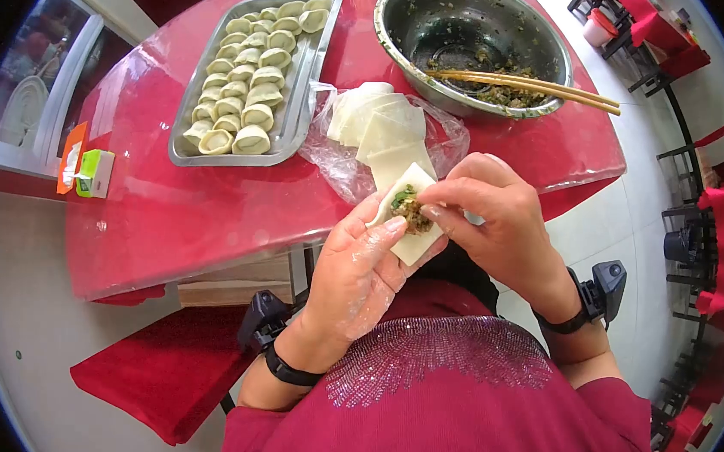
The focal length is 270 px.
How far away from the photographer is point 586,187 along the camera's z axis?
42.1 centimetres

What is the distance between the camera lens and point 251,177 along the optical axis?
29.9 cm

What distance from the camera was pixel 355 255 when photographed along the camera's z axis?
0.17 metres

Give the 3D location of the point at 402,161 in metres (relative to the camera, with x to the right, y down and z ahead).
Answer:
(0.041, -0.066, 0.266)

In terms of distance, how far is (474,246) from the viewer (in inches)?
6.55

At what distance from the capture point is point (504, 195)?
0.14m

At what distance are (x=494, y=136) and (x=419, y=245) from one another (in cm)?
18.7

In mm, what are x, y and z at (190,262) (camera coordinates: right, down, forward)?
(-233, 48, 302)

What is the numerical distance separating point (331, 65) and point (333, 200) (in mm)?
210

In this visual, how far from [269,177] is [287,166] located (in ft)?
0.08

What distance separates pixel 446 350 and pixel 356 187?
0.18 meters

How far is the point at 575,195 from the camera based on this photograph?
1.471 feet

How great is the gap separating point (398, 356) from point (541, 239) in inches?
5.59

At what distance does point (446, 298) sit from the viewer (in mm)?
351

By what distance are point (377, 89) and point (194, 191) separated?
0.27 m

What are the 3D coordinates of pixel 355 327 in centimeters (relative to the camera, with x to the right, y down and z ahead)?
(-0.5, 7.8, 19.3)

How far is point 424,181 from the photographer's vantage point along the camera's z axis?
19.7cm

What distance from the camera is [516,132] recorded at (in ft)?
0.91
